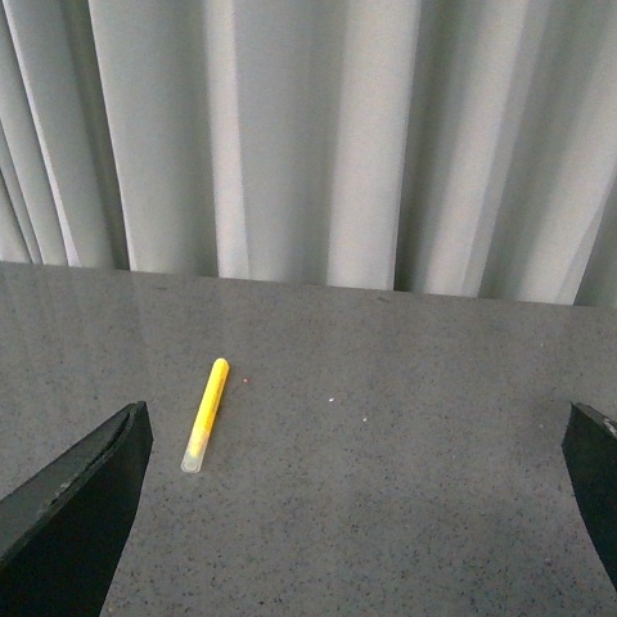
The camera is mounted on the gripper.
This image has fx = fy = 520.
The yellow marker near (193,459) sideways from the fingers: how far? A rough figure will do.
From here, 99 mm to the left.

Would you say the end effector should go up or down, in its camera view, to point directly at the yellow marker?
Head down to aim at the yellow marker.

In the approach direction, what's the distance between the fingertips and the yellow marker? A rough figure will do.
About 223 mm.

